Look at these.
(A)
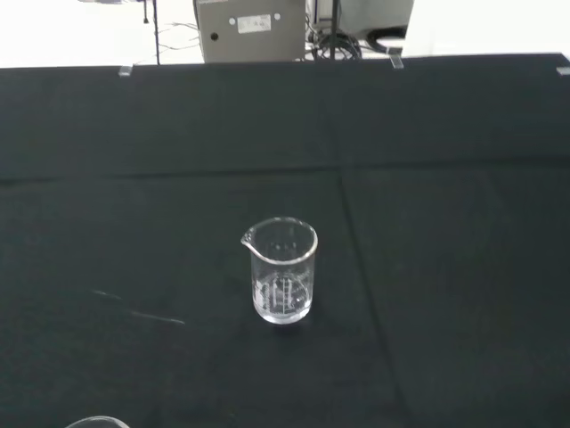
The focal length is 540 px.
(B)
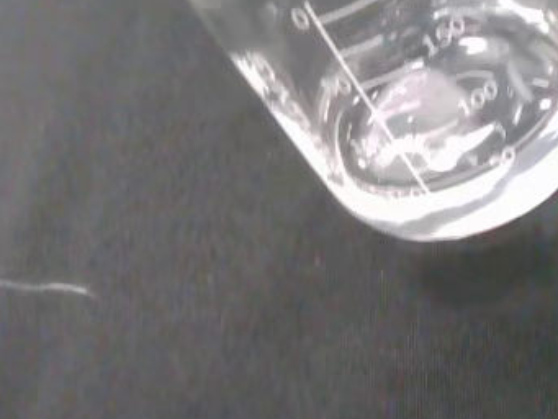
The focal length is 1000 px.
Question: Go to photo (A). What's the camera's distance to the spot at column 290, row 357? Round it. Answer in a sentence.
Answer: It's 55 centimeters away.

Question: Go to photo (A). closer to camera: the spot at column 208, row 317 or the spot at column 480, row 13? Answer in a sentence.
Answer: The spot at column 208, row 317 is closer.

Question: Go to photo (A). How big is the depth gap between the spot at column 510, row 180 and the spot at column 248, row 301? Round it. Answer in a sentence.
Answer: Depth difference is 16 centimeters.

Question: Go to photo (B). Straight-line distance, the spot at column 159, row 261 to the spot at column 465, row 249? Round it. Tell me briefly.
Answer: 8 centimeters or so.

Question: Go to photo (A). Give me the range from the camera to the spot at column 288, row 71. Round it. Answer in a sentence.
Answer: The camera is 100 centimeters from the spot at column 288, row 71.

